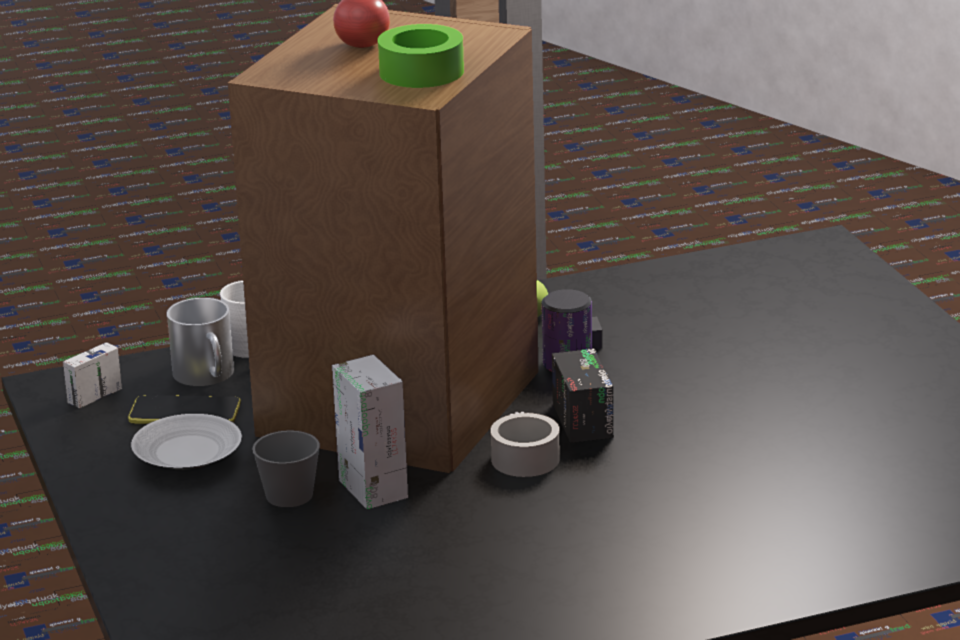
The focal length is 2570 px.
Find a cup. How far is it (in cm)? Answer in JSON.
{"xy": [287, 466], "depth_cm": 345.1}
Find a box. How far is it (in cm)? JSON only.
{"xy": [370, 431], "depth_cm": 343.4}
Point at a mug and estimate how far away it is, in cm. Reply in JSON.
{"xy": [200, 341], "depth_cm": 378.5}
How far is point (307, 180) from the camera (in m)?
3.45
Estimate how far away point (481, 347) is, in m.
3.60
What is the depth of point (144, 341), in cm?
549.9
